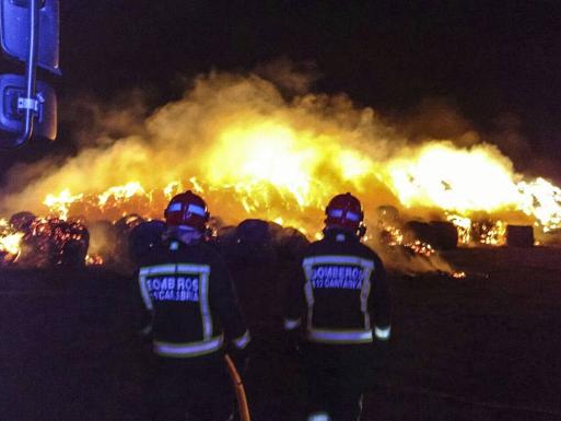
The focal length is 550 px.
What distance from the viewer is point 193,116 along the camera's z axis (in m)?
24.1

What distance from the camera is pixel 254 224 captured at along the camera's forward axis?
539 inches

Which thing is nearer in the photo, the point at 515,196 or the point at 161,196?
the point at 161,196

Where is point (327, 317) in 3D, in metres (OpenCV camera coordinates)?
(0.30, 0.68, 3.50)

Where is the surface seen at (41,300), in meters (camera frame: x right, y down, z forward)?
(-4.27, 1.60, 9.96)

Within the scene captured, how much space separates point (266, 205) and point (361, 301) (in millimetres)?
18016

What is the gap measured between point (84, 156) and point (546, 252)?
1915 centimetres

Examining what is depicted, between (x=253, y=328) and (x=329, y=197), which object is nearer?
(x=253, y=328)

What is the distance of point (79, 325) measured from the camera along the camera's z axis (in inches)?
321

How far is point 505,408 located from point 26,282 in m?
10.2

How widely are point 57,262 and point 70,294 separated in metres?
2.96

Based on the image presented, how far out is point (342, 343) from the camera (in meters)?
3.46

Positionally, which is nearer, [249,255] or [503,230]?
[249,255]

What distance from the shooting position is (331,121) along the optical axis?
80.8 ft

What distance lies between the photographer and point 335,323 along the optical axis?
3485 mm

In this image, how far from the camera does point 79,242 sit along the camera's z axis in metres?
13.4

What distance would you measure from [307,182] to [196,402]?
20.0 metres

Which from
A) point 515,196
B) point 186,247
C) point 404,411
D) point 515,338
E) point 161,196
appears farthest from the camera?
point 515,196

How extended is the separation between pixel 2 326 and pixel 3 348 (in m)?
1.36

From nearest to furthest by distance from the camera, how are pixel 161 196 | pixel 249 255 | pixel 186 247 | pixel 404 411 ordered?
pixel 186 247 → pixel 404 411 → pixel 249 255 → pixel 161 196

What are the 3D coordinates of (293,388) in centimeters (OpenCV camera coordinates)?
(13, 176, 548)

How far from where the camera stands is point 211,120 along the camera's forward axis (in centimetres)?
2396

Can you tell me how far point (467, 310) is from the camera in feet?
30.2
